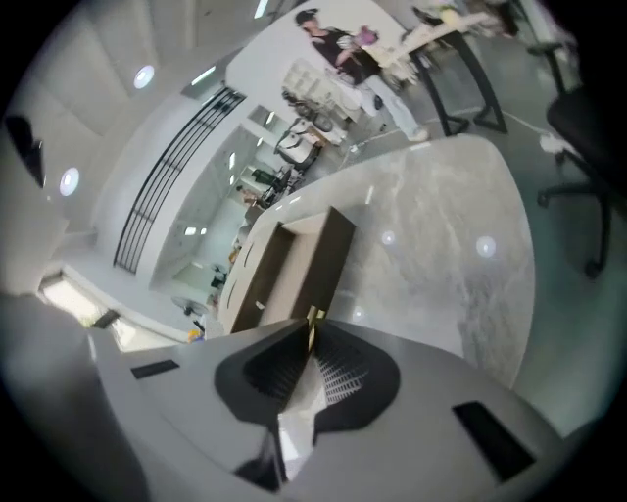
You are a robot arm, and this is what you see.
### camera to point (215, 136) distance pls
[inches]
114.9

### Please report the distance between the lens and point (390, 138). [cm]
144.7

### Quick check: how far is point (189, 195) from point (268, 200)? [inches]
83.6

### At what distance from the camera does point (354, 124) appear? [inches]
106.7

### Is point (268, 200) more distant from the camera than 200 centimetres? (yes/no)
Yes.

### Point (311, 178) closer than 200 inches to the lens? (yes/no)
Yes.

